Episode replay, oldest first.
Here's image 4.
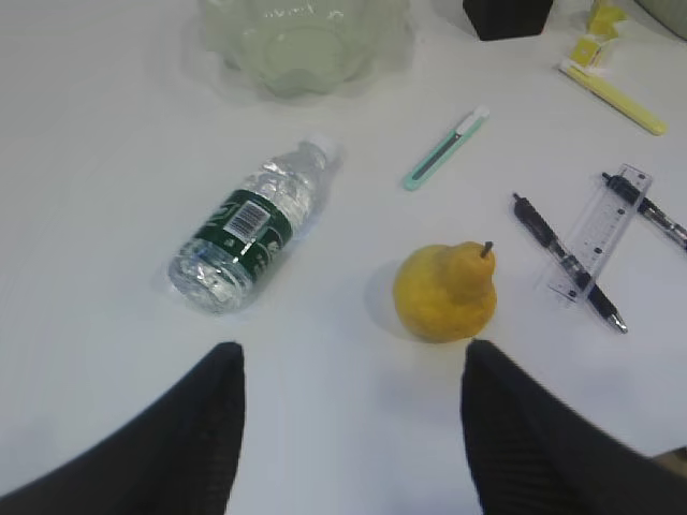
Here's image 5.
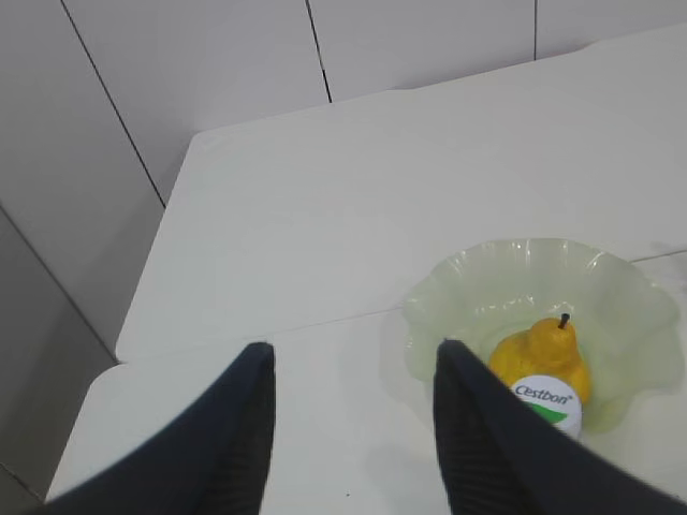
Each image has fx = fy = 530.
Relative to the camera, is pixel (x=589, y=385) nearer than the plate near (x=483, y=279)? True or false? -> True
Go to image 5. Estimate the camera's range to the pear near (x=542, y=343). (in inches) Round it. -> 15 inches
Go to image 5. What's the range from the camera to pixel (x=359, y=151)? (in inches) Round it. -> 34 inches
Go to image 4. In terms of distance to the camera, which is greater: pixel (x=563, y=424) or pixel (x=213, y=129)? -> Pixel (x=213, y=129)
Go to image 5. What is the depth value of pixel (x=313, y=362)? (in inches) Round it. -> 21 inches
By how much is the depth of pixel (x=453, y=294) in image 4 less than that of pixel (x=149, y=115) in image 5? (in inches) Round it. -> 27 inches
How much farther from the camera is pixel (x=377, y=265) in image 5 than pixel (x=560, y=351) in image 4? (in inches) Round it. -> 9 inches
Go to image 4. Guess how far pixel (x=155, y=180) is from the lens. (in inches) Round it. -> 19 inches
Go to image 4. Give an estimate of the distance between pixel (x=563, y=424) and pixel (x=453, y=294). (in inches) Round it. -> 11 inches
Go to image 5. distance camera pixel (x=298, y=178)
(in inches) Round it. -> 33 inches
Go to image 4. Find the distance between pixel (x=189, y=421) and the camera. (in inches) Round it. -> 3 inches
